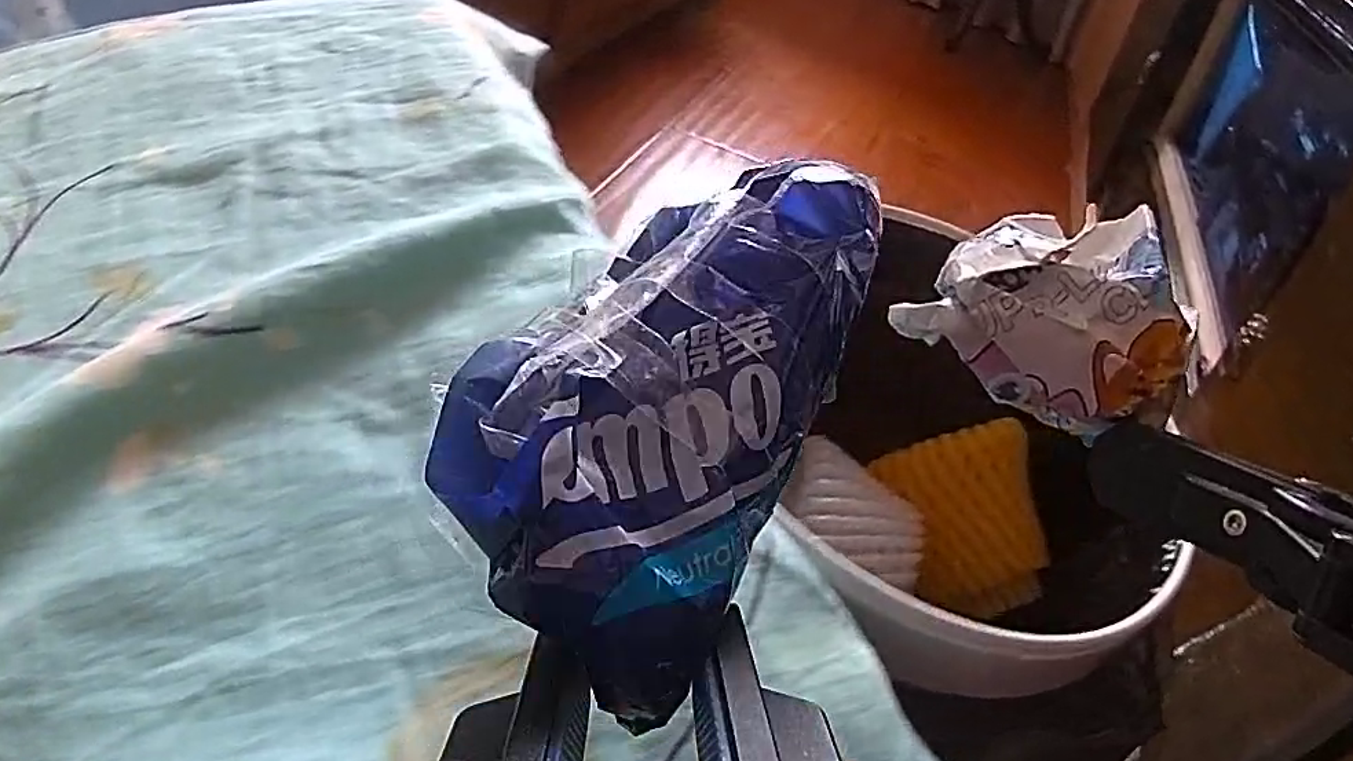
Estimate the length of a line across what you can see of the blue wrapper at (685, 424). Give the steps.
Physical size ≈ 4.3 cm
Opposite edges: (502, 338), (789, 473)
Size in pixels = √((789 − 502)² + (473 − 338)²) = 317 px
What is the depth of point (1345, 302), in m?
0.380
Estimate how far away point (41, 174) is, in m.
0.237
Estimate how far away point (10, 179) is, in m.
0.234
